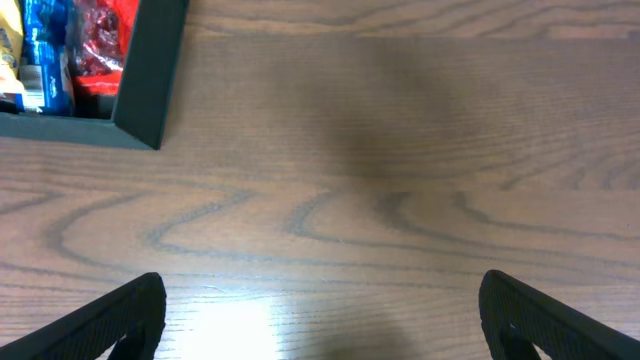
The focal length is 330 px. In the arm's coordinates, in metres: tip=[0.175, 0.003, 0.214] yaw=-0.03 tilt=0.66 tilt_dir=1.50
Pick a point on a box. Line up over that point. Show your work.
Box: at (130, 126)
Going straight down, the gripper lands at: (310, 267)
Gap right in the image ≈ -0.158 m
Gap up in the image ≈ 0.118 m
Image right, in the arm's axes = (cos(yaw), sin(yaw)) = (cos(-0.03), sin(-0.03)) = (1.000, -0.030)
Image up, in the arm's axes = (-sin(yaw), cos(yaw)) = (0.030, 1.000)
Move = gap right * image right + gap up * image up = -0.158 * (1.000, -0.030) + 0.118 * (0.030, 1.000) = (-0.154, 0.123) m
Target = tip + move = (0.175, 0.003) + (-0.154, 0.123) = (0.021, 0.126) m
Length of the move = sqrt((-0.154)^2 + 0.123^2) = 0.197 m
Already lined up (within 0.02 m)? 0.197 >= 0.02, so no
